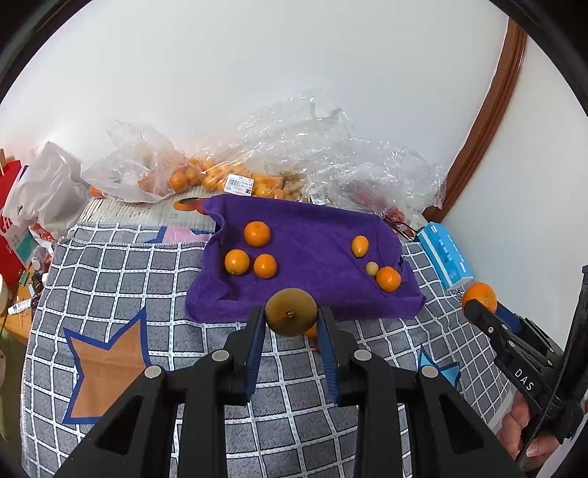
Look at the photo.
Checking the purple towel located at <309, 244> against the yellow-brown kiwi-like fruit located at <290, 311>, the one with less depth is the yellow-brown kiwi-like fruit.
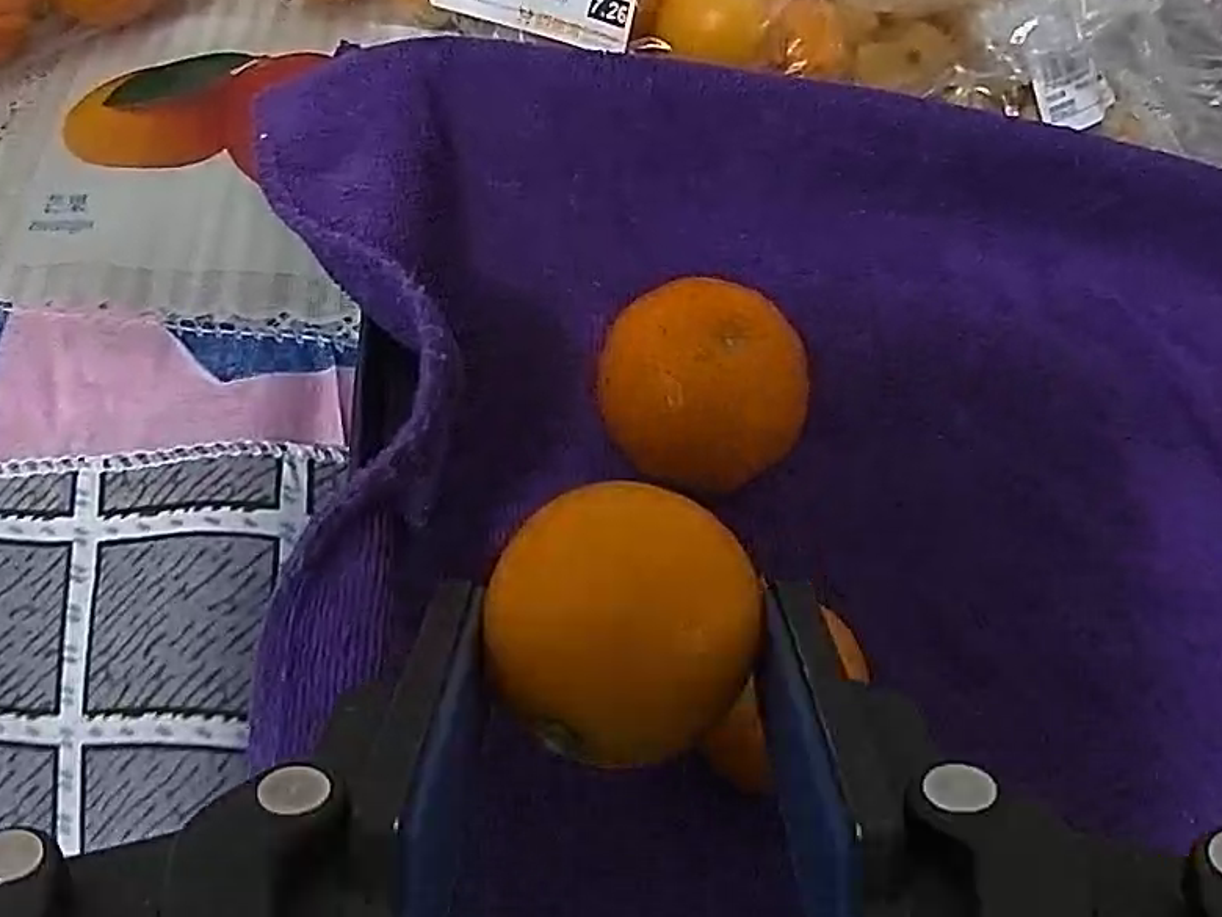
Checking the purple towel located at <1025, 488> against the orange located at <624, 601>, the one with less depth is the orange.
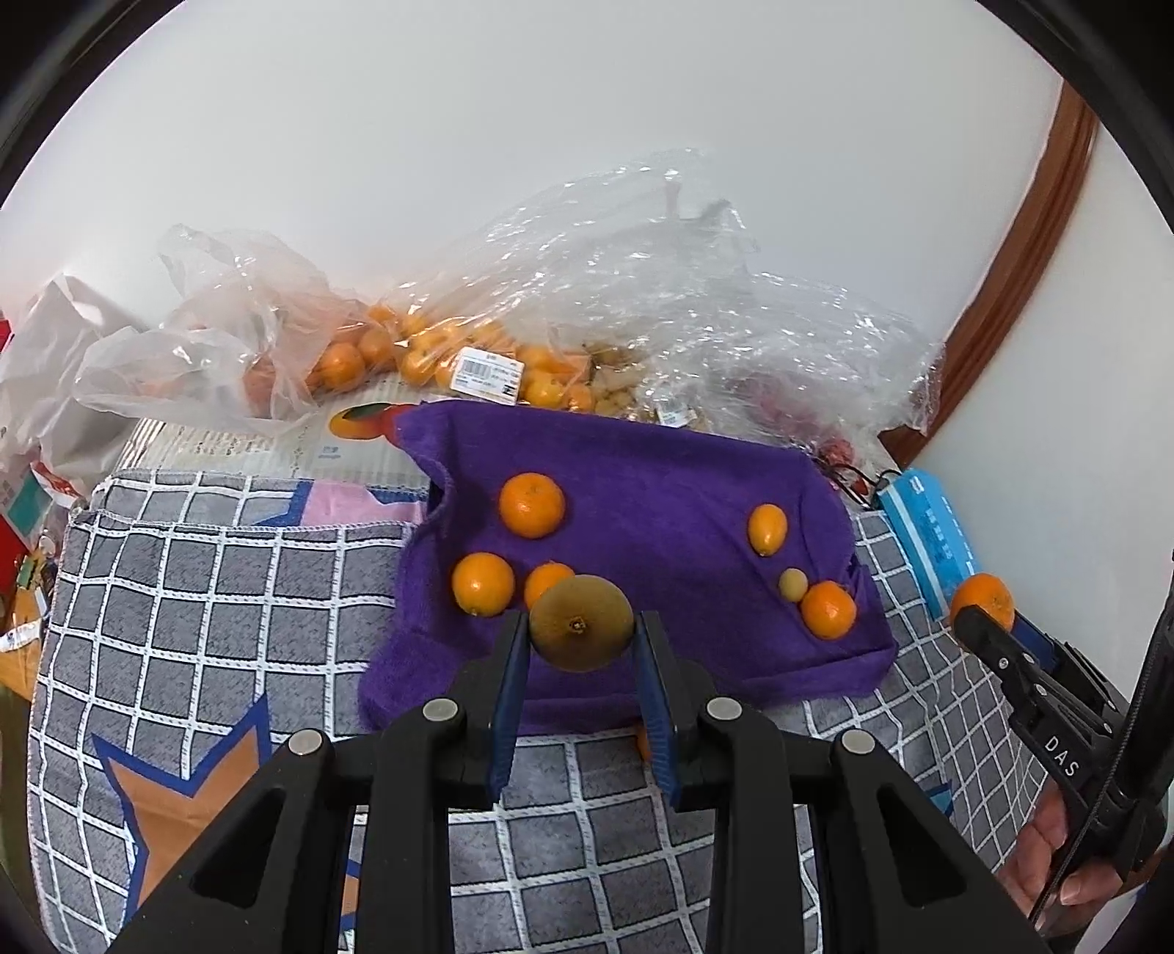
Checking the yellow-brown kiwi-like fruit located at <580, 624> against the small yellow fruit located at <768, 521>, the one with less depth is the yellow-brown kiwi-like fruit.
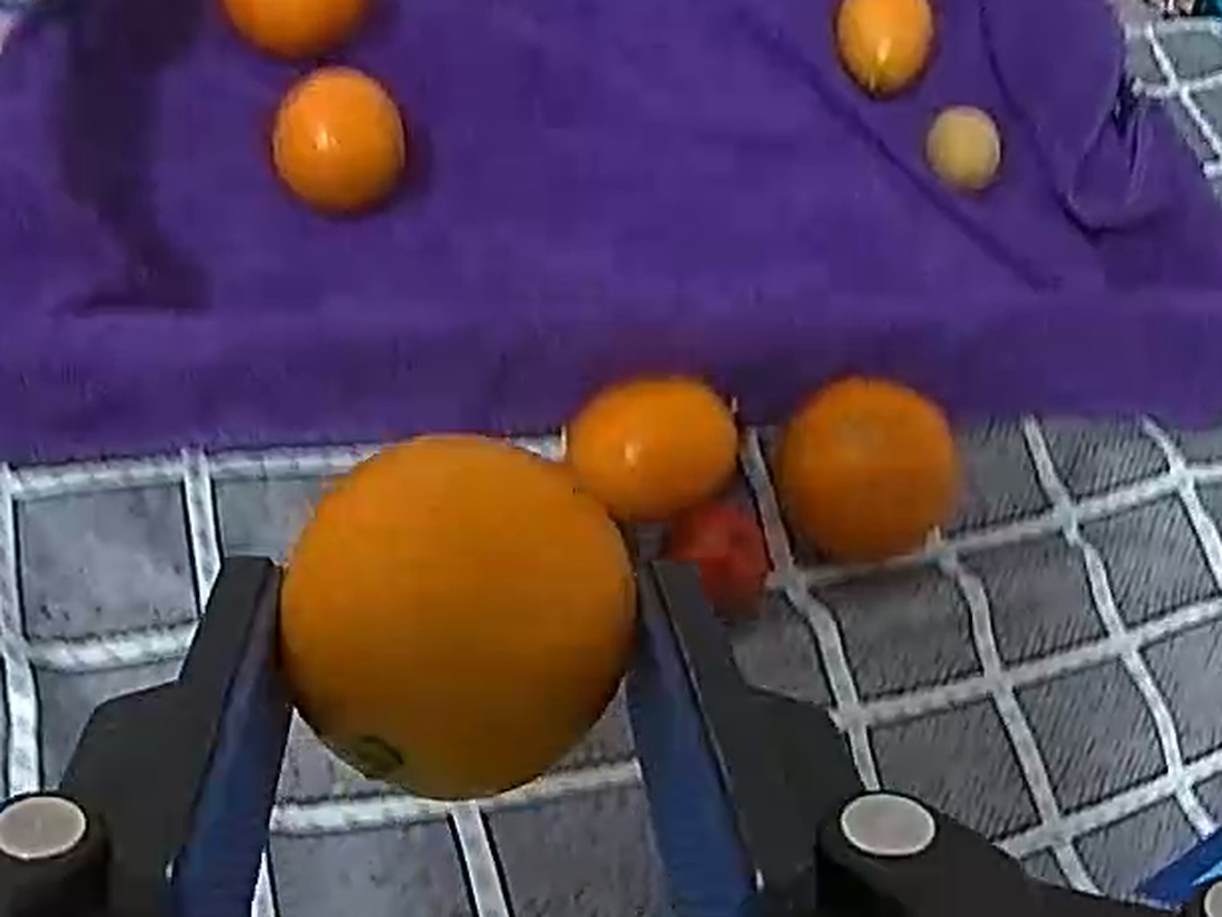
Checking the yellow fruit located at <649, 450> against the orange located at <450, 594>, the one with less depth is the orange.
